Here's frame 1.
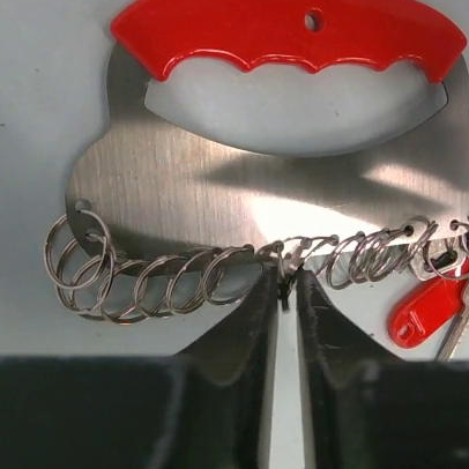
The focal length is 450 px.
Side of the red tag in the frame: right.
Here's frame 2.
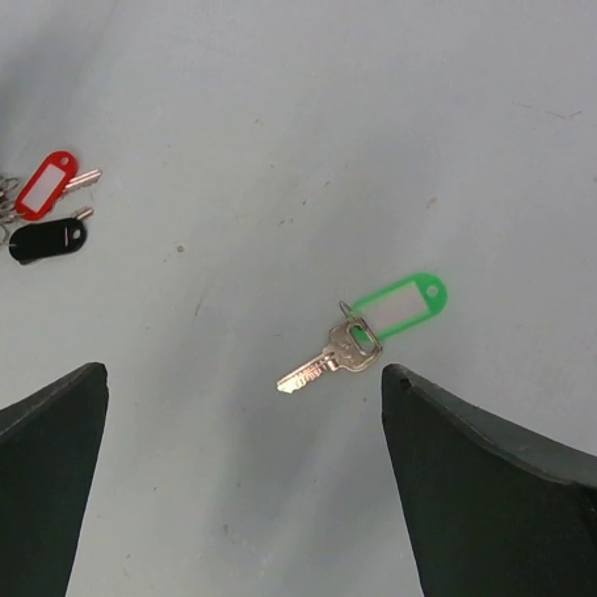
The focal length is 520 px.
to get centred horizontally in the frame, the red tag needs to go right.
